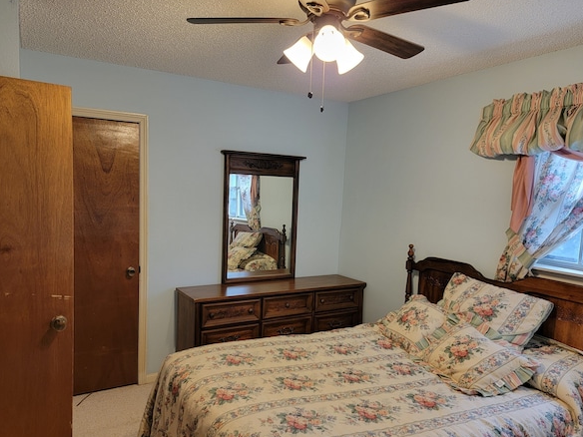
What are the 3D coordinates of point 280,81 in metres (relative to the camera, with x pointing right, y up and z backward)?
(-0.09, 1.12, -3.35)

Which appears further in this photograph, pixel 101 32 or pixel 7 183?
pixel 101 32

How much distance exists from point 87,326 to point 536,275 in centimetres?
316

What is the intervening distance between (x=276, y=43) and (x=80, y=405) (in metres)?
2.87

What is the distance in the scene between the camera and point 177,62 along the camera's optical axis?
2.94 metres

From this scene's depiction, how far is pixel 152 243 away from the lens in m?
3.26

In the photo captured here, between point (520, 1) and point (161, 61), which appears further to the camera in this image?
point (161, 61)

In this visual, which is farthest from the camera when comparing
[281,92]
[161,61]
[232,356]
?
[281,92]

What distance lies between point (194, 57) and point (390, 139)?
1.79m

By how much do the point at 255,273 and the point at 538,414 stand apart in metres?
2.39

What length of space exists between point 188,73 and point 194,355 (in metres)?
2.15

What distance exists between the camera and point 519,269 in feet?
8.44

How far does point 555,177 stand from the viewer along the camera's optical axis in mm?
2465

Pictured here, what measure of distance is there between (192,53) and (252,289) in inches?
73.0

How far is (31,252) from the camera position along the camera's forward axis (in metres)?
1.78

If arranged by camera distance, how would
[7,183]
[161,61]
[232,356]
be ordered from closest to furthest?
[7,183] < [232,356] < [161,61]

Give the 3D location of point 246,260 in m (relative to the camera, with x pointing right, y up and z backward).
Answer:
(-0.41, -0.39, -3.68)

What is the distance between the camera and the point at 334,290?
3.69 m

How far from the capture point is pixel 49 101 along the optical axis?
5.88 feet

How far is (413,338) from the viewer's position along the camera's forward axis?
2.52m

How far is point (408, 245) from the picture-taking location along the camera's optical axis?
3425mm

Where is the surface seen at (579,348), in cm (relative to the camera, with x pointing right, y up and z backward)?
(161, -73, -229)
